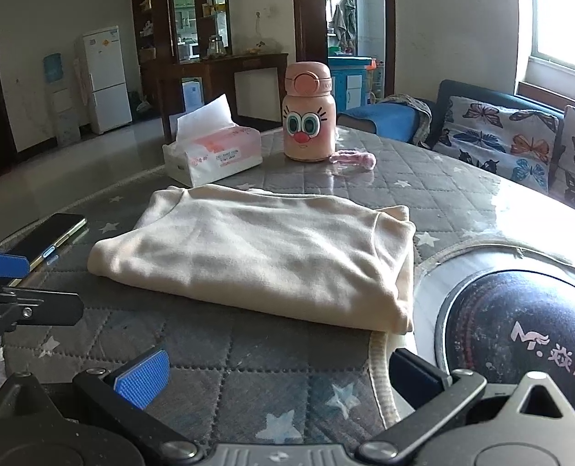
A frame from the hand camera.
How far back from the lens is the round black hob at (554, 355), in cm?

The depth is 19.4 cm.

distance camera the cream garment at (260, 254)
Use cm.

27.7 cm.

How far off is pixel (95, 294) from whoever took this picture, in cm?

Pixel (95, 294) sits about 26.9 cm away.

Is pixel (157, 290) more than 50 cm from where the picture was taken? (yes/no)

No.

